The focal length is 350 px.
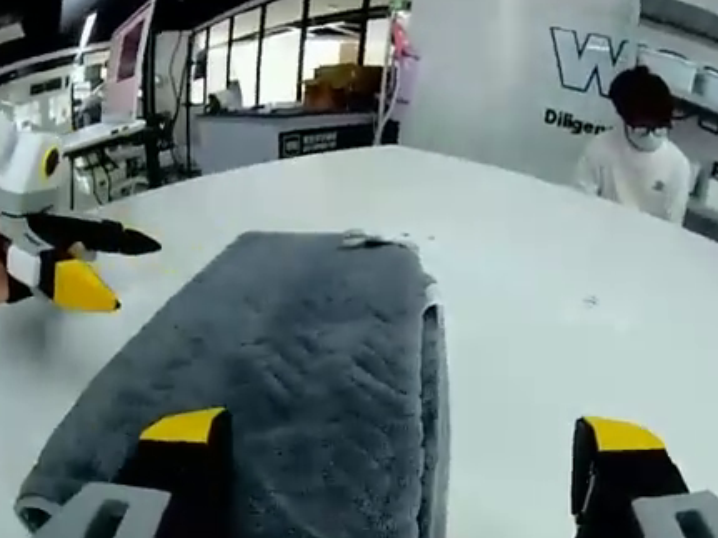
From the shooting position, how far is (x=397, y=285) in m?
0.268

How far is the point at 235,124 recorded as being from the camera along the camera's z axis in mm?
2325

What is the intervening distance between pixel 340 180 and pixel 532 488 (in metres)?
0.589

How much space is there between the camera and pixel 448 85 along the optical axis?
2327mm

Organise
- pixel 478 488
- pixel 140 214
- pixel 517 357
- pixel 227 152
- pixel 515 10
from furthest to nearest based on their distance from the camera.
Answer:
pixel 227 152, pixel 515 10, pixel 140 214, pixel 517 357, pixel 478 488

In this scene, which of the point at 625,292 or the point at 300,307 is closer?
the point at 300,307

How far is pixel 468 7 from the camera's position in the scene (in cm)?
198.3

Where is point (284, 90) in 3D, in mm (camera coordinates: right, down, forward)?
(-1069, -2409, 4301)

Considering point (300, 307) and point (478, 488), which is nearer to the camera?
point (478, 488)

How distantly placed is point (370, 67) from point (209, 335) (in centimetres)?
317.7

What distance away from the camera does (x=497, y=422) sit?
0.606ft

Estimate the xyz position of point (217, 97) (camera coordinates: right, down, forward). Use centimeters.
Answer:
(-122.2, -141.8, 254.4)

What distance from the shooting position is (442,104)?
2412 millimetres

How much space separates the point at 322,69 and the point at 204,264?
3.351 m

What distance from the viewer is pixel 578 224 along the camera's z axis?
0.516 m

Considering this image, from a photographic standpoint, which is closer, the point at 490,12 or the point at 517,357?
the point at 517,357

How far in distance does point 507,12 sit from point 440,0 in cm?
52.5

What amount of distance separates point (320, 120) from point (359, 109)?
50.7 cm

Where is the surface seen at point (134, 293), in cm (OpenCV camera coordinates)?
(-21.6, 2.5, 28.8)

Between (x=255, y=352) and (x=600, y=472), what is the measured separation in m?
0.184

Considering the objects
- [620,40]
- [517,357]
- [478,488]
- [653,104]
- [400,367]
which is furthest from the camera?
[620,40]

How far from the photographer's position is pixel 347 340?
0.213 metres

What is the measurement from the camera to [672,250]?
442 mm
